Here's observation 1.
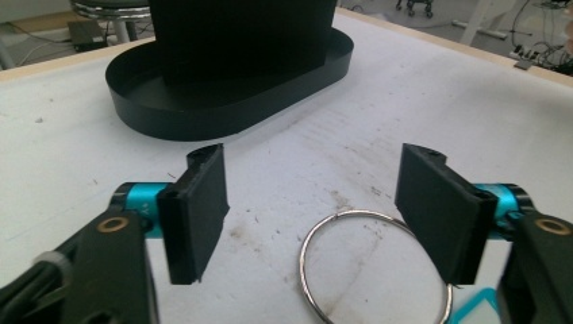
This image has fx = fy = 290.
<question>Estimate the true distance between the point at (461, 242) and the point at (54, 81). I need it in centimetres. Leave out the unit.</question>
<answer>37.3</answer>
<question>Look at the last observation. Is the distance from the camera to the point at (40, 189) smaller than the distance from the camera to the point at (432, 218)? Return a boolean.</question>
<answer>False</answer>
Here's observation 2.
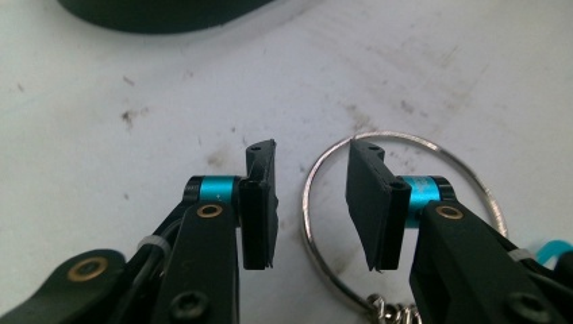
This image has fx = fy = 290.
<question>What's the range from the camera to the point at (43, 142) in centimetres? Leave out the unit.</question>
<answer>13.1</answer>
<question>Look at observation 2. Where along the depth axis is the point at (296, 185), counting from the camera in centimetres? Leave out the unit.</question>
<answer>13.0</answer>
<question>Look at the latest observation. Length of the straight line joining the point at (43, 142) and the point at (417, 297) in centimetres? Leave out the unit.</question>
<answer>16.0</answer>
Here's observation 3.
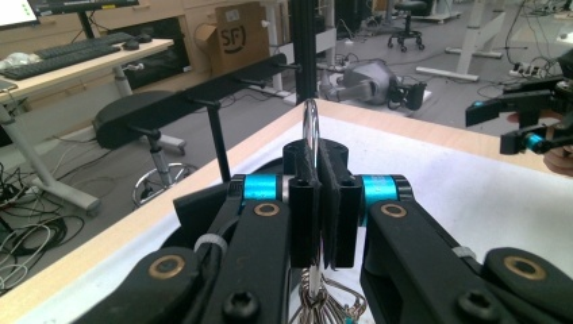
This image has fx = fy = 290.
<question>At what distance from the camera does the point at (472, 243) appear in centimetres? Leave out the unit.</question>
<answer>34.2</answer>
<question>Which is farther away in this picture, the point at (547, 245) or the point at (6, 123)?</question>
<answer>point at (6, 123)</answer>
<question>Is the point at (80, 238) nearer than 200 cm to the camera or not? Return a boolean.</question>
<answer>True</answer>
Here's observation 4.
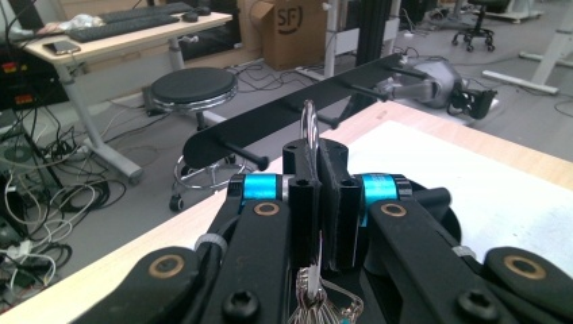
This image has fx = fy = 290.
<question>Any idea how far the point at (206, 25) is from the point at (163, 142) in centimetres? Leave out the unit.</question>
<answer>72.3</answer>
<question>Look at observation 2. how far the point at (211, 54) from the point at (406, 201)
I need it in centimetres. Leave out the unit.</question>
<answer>14.4</answer>
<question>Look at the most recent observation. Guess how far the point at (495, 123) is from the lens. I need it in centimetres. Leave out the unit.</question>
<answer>178.6</answer>
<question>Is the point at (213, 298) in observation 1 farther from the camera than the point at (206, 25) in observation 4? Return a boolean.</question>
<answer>False</answer>
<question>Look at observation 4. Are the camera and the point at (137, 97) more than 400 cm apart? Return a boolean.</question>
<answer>False</answer>
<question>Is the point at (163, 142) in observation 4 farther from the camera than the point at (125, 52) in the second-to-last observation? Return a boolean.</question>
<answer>True</answer>
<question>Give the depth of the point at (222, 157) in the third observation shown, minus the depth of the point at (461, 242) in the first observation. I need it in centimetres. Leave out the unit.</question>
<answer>28.6</answer>
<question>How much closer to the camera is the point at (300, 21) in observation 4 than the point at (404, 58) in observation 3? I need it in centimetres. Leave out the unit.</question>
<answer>52.8</answer>
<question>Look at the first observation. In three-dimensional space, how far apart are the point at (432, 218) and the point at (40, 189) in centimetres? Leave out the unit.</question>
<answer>23.6</answer>
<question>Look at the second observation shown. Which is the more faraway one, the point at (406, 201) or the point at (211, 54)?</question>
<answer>point at (211, 54)</answer>
